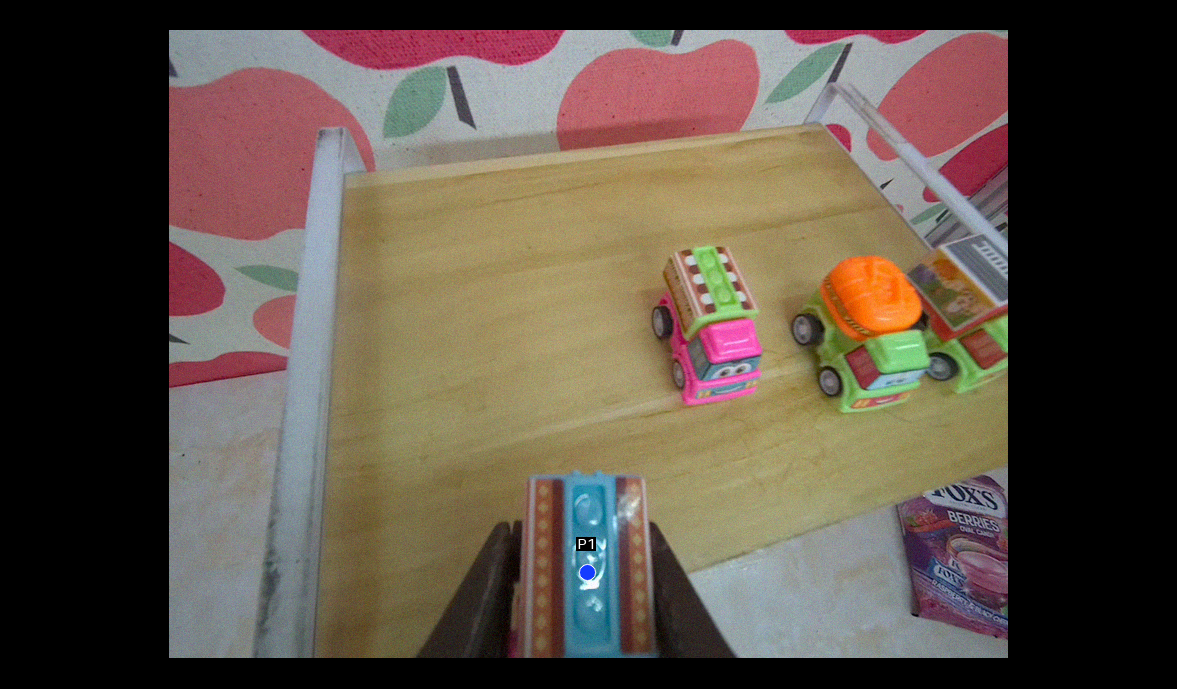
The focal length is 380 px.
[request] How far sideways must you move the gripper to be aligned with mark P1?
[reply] 0.003 metres right
